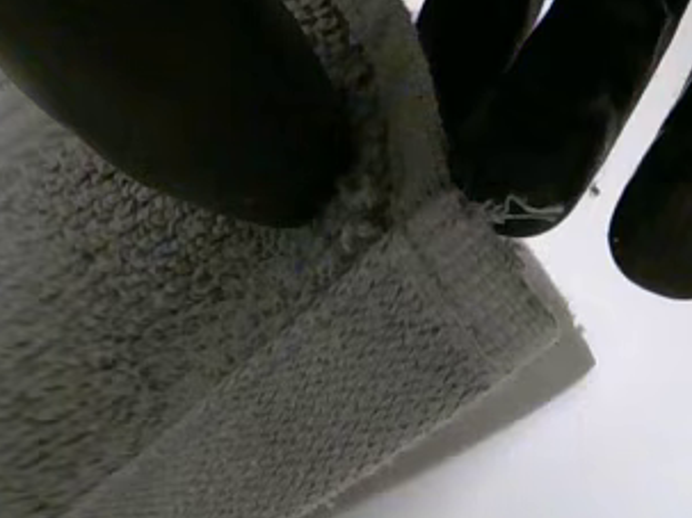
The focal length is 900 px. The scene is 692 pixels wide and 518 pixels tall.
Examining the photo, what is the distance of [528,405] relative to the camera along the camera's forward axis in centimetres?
34.5

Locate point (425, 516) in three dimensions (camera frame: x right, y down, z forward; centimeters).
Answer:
(2.7, 8.6, 29.6)

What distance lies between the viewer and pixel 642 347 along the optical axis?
40.6cm

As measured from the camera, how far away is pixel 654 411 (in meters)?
0.385

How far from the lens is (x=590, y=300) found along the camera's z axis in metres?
0.401

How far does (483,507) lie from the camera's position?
0.311m

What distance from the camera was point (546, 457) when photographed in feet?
1.117

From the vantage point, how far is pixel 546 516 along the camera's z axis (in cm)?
32.2

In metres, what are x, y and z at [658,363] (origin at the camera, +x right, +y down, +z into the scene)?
(0.144, 0.048, 0.405)

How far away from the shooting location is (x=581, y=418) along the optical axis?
36.3 centimetres

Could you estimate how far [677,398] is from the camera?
39.9 centimetres

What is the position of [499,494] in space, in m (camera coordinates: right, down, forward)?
(0.055, 0.085, 0.319)
